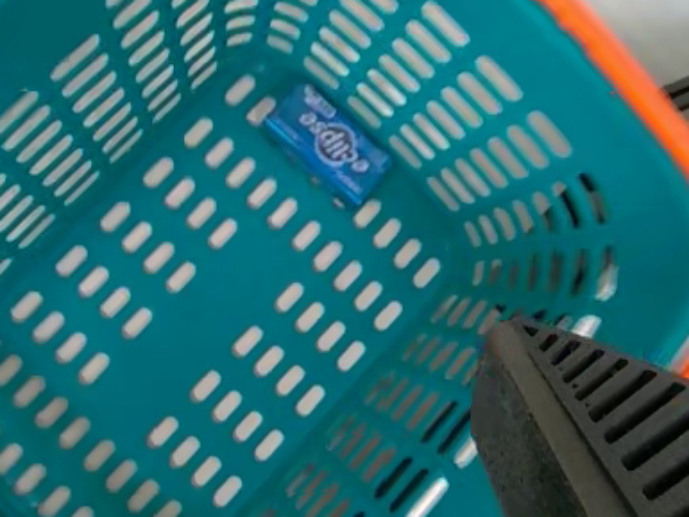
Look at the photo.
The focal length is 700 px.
<question>For the spot at 485,247 and the spot at 478,494, which is farther from the camera?</question>
<answer>spot at 485,247</answer>
<question>What is the distance between the camera and the blue box near 328,145? (in mm)</question>
<answer>427</answer>
<question>If I drew a straight line from the blue box near 328,145 to the spot at 179,210, how long would it be? (in mm)</question>
<answer>99</answer>
<question>Compared with the spot at 85,133, is the spot at 179,210 closer to the camera? Answer yes or no.</question>
<answer>no</answer>
<question>I need to know if the spot at 99,313 is closer than 700mm to the camera. Answer yes or no.</question>
<answer>yes</answer>
